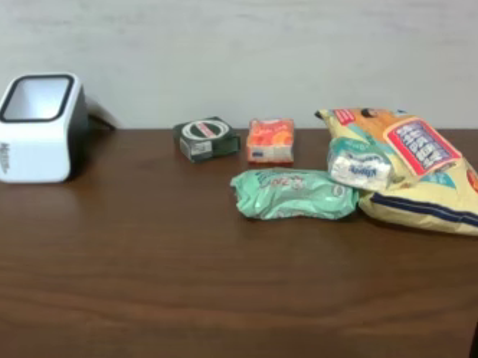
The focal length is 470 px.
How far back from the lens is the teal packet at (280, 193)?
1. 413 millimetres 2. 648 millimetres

1

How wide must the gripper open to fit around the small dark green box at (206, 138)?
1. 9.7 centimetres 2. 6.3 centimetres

2

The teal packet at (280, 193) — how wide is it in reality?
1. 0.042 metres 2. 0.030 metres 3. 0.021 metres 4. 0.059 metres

1

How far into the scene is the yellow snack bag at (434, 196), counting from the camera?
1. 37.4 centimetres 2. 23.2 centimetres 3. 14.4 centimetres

1

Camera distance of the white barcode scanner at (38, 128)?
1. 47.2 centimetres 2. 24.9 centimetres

1

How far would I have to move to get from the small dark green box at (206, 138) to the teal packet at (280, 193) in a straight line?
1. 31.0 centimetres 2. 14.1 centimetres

2

